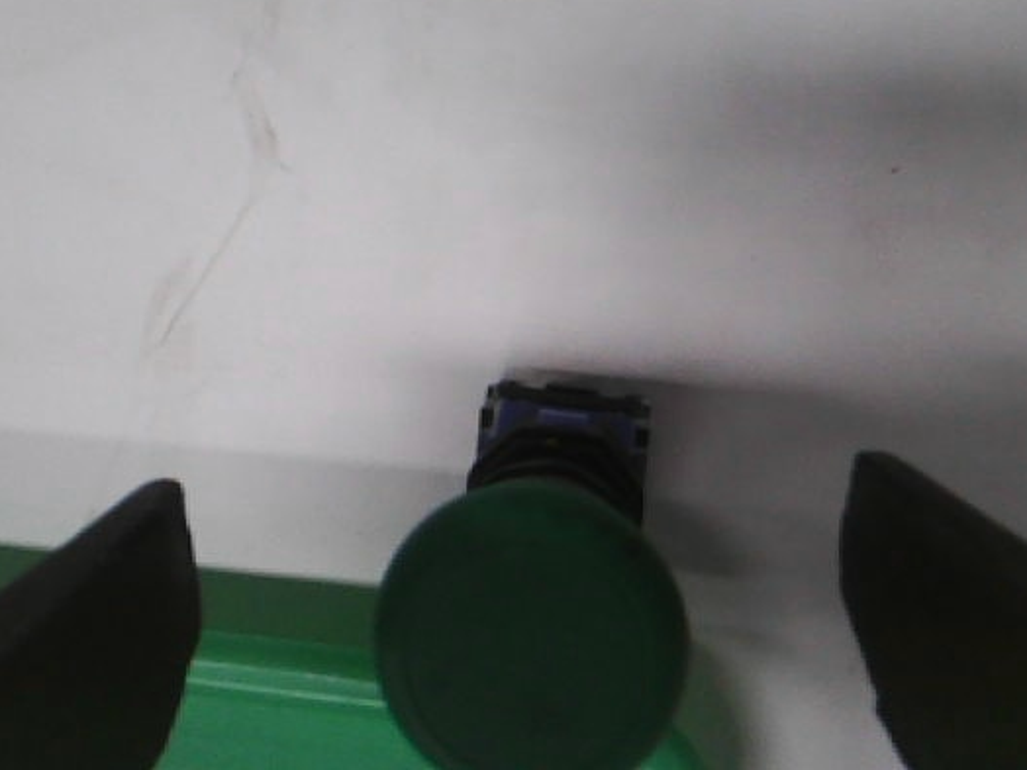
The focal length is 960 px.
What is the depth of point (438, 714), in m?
0.122
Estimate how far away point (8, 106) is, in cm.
20.7
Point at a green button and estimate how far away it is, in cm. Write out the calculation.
Pixel: (536, 641)
Edge pixels: (377, 625), (684, 625)
Apparent span = 684 - 377 = 307 px
True span: about 3.9 cm
Depth = focal length * true span / apparent span = 960 * 3.9 / 307 = 12.2 cm
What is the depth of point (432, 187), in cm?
19.7
